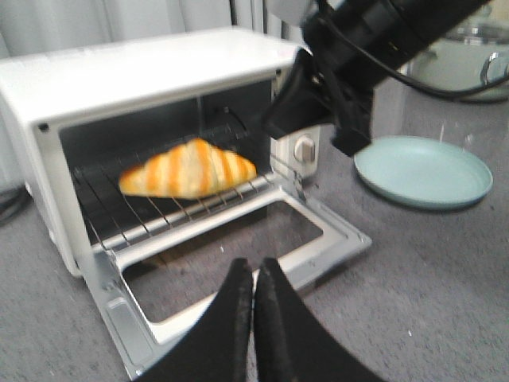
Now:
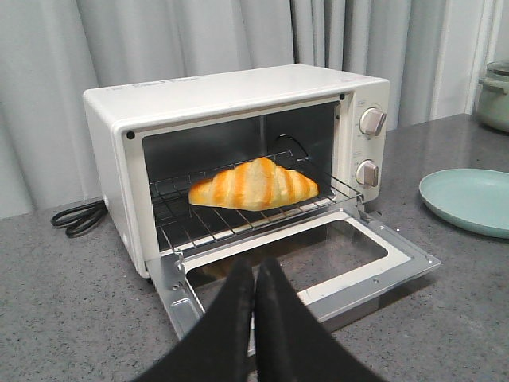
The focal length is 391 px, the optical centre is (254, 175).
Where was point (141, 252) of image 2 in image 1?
[70, 249]
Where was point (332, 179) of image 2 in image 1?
[271, 157]
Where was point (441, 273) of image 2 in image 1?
[372, 248]
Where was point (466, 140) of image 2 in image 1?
[400, 105]
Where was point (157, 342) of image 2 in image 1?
[95, 345]
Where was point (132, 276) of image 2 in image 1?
[63, 271]
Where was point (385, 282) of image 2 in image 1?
[320, 265]
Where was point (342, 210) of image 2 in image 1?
[281, 188]
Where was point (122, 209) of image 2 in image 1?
[43, 206]
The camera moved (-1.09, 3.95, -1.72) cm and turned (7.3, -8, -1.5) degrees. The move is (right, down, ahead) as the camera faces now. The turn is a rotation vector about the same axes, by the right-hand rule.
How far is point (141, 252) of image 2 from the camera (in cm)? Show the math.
Same point in image 1: (70, 249)
Lens distortion: small
Corrected for the turn = (70, 249) rotated by (-7.3, 8, 1.5) degrees = (126, 293)
Shift in y = 293 − 252 = 41 px
Pixels from centre = 293 − 175 = 118 px
Depth = (focal length × move down − pixels from centre × move ahead) ÷ shift = (391 × 3.95 − 118 × (-1.72)) ÷ 41 = (1544.45 − (-202.96)) ÷ 41 = 1747.41 ÷ 41 = 42.6 cm
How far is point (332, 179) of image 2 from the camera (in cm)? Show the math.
Same point in image 1: (271, 157)
Lens distortion: small
Corrected for the turn = (271, 157) rotated by (-7.3, 8, 1.5) degrees = (326, 208)
Shift in y = 208 − 179 = 29 px
Pixels from centre = 208 − 175 = 33 px
Depth = (focal length × move down − pixels from centre × move ahead) ÷ shift = (391 × 3.95 − 33 × (-1.72)) ÷ 29 = (1544.45 − (-56.76)) ÷ 29 = 1601.21 ÷ 29 = 55.2 cm
